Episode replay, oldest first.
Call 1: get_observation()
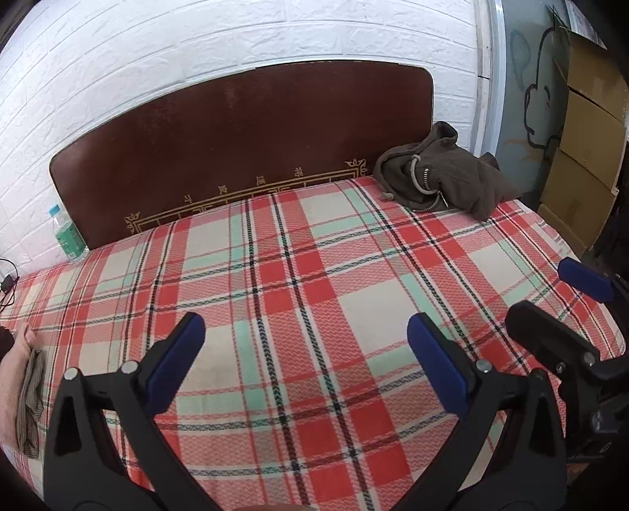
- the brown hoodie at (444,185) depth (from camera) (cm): 32.6
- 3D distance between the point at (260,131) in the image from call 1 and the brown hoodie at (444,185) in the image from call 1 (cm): 31.7
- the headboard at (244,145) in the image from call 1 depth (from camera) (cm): 38.4
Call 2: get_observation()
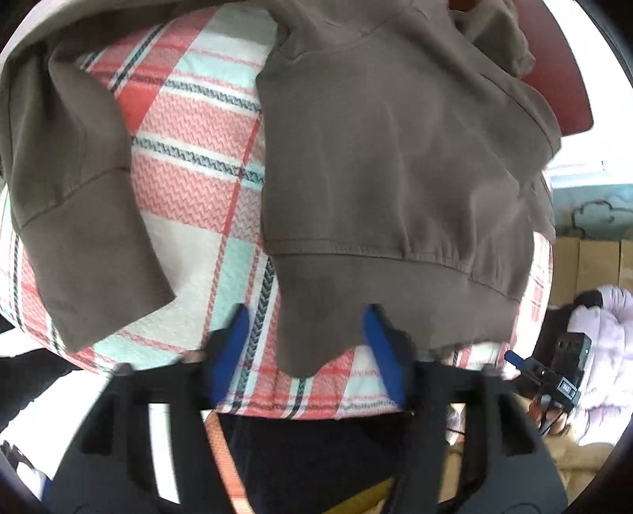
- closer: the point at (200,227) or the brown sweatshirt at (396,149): point at (200,227)
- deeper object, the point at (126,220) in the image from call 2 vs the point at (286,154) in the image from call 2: point at (286,154) in the image from call 2
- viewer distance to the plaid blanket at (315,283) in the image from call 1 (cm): 30.0
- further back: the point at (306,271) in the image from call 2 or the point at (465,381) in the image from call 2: point at (306,271) in the image from call 2
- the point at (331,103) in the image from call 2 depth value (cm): 14.8
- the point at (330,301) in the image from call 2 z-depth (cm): 15.3
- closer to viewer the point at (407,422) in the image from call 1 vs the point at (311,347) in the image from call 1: point at (407,422) in the image from call 1
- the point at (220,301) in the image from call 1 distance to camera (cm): 29.6
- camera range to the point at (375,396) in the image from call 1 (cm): 19.1
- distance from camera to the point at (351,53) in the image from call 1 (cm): 33.1
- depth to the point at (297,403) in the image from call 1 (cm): 19.6
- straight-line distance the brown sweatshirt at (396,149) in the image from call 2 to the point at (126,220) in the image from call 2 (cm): 18.7
